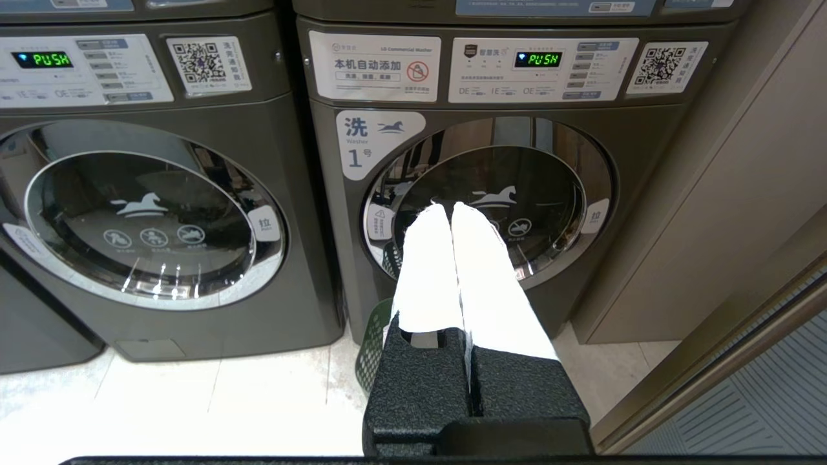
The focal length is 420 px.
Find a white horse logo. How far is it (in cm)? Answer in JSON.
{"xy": [498, 201], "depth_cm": 88.1}
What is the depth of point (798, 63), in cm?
66.7
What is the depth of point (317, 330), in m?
1.249
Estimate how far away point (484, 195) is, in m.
0.865
